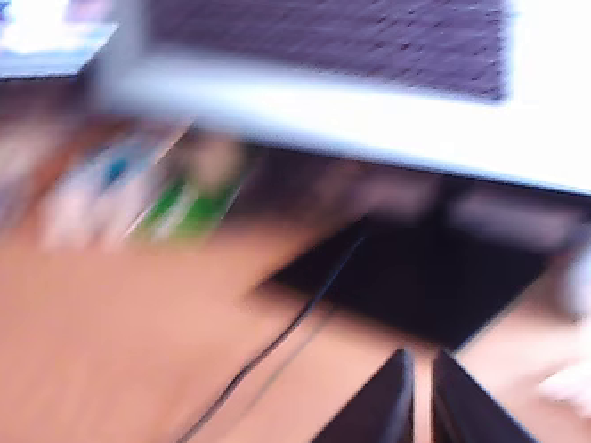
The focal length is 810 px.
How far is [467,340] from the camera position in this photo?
545 mm

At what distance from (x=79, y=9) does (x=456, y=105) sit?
42.6 cm

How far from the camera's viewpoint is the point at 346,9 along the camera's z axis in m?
0.537

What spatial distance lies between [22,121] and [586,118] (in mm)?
681

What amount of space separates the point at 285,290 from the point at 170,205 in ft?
0.636

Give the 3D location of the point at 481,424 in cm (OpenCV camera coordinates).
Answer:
(2.3, 2.6, 10.1)

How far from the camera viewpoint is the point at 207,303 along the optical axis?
635mm

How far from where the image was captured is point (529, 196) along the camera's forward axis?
496 mm

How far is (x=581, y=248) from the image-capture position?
585 millimetres

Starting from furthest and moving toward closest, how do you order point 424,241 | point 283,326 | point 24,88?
1. point 24,88
2. point 424,241
3. point 283,326

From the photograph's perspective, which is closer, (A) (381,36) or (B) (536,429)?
(B) (536,429)

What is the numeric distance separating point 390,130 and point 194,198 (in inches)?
11.29

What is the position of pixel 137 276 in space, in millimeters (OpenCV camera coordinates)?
(-127, 45, 687)

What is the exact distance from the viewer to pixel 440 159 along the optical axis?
530mm

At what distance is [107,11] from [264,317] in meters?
0.288

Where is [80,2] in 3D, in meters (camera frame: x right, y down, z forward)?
(-0.196, -0.203, 0.780)

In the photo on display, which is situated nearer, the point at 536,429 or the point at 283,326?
the point at 536,429

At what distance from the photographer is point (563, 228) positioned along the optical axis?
673 mm

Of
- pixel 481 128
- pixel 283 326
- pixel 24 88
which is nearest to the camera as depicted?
pixel 481 128

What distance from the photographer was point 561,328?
551mm

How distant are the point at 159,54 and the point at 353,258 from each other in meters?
0.227

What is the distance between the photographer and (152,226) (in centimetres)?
75.8
